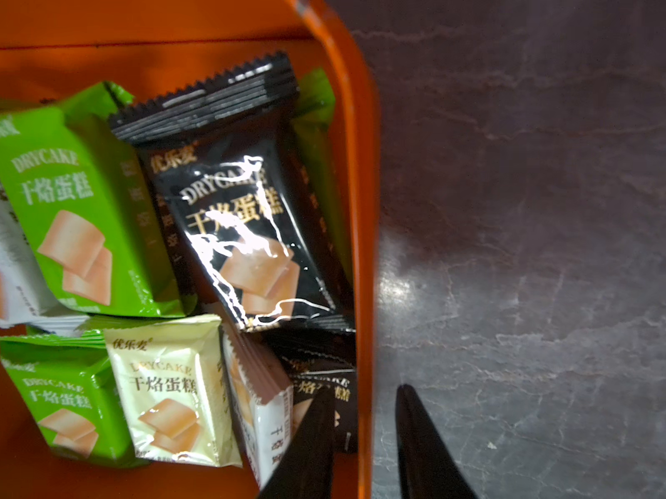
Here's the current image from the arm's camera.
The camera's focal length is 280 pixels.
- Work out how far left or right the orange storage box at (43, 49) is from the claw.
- For the orange storage box at (43, 49): 11.8 centimeters left.
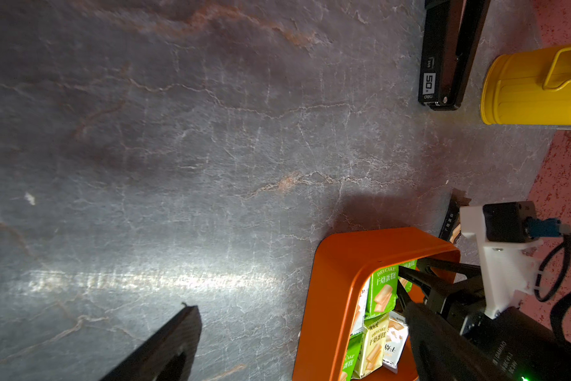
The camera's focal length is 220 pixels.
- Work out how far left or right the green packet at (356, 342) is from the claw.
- For the green packet at (356, 342): 6.0 centimeters right.
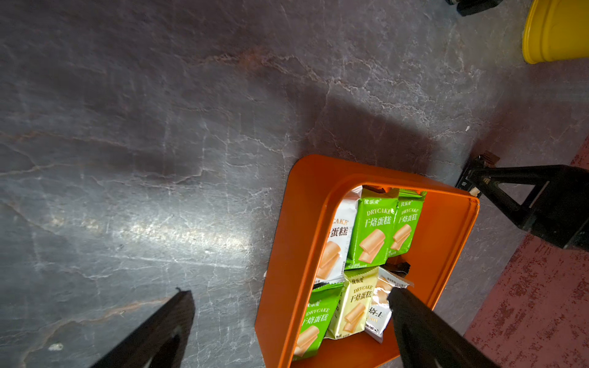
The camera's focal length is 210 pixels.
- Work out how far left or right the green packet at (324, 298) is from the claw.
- For the green packet at (324, 298): 2.9 centimeters right.
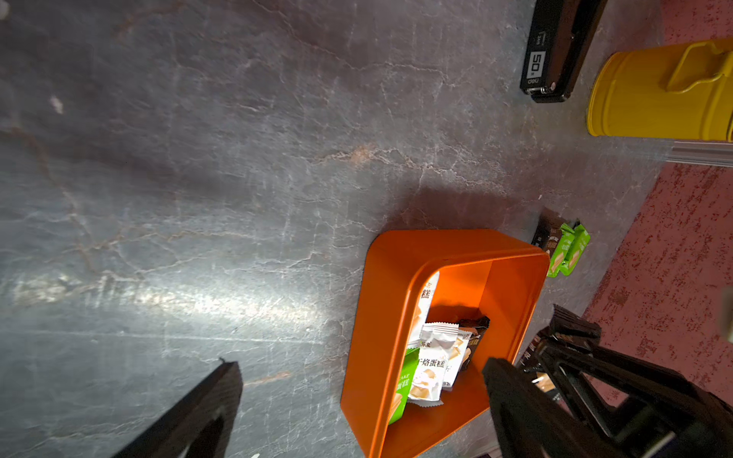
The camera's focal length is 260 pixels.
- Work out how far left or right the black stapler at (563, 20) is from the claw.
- For the black stapler at (563, 20): 16.2 centimeters right.
